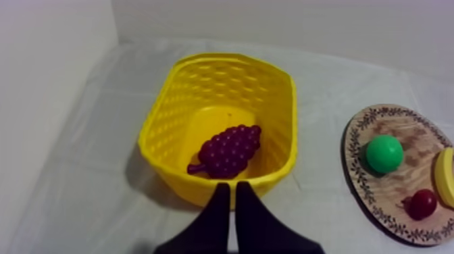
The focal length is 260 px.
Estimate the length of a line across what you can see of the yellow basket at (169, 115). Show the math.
Real span ≈ 19.2 cm
Edges: (140, 130), (296, 130)
Apparent span = 296 - 140 = 156 px
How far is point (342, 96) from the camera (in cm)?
51.8
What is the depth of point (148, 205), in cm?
35.8
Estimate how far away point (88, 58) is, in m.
0.52
